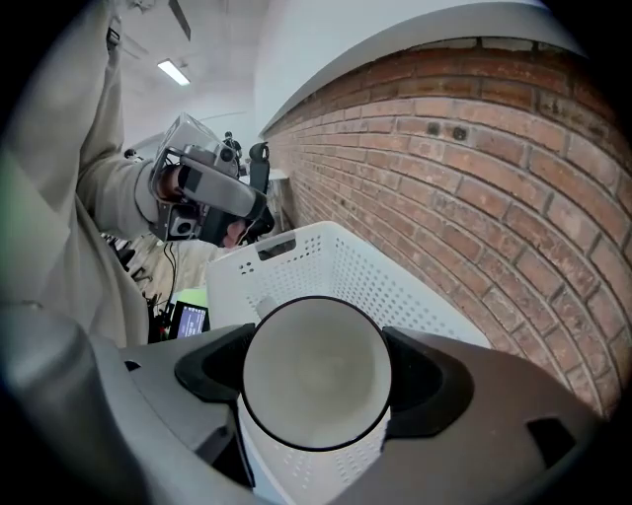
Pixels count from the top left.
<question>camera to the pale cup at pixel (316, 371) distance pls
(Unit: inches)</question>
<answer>3.4 inches</answer>
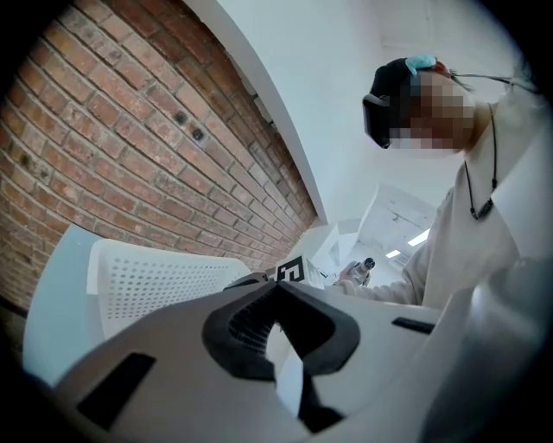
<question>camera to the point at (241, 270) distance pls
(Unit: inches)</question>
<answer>14.1 inches</answer>
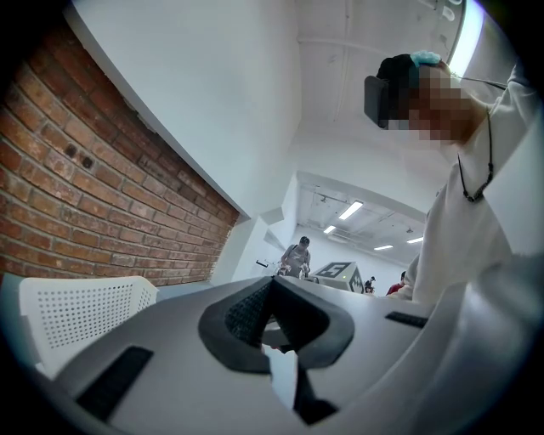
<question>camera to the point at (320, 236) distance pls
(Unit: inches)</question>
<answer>181.9 inches</answer>
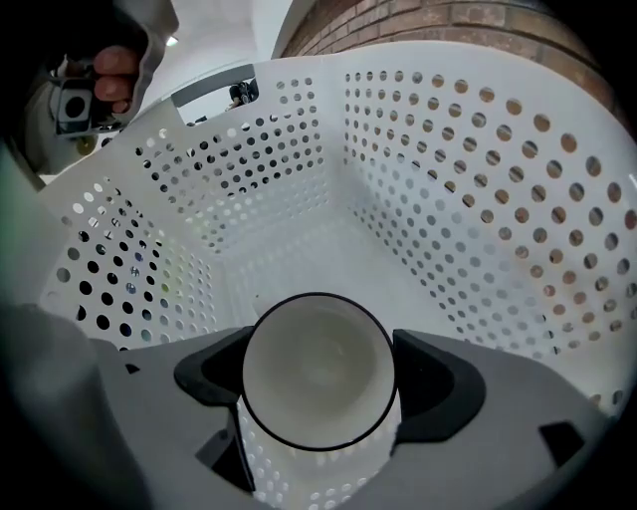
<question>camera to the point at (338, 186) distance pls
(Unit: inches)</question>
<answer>8.0 inches</answer>
